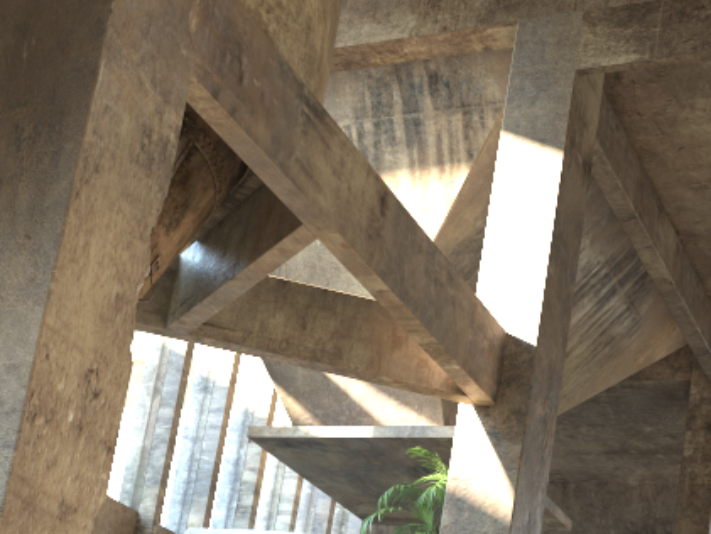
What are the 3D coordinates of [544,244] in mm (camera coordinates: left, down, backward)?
(-1587, -165, -13044)

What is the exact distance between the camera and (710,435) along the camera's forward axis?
19.4 metres

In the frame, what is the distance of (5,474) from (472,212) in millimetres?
10249

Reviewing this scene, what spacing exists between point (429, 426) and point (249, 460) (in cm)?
311

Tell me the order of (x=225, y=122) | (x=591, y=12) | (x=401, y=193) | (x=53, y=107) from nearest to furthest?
(x=53, y=107)
(x=225, y=122)
(x=591, y=12)
(x=401, y=193)

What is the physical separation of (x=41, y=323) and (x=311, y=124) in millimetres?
4259

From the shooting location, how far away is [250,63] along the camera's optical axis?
29.8 feet

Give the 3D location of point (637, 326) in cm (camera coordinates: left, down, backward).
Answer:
(-344, 77, -1878)

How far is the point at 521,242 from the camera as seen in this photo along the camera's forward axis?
1315cm

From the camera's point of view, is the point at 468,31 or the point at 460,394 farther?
the point at 468,31

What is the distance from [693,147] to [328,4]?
6447mm

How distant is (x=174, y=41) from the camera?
6714 mm

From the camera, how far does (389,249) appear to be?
35.2ft

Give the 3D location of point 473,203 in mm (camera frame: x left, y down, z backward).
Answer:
(-1156, -593, -15297)

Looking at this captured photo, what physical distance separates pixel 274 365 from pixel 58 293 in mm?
10547

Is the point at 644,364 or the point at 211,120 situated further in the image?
the point at 644,364

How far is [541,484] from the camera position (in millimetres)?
12669

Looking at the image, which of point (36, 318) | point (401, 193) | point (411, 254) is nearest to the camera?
point (36, 318)

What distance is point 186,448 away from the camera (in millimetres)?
54689

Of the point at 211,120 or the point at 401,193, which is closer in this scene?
the point at 211,120

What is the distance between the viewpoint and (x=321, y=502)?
19.0 meters

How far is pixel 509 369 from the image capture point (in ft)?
41.5

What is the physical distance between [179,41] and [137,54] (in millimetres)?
349
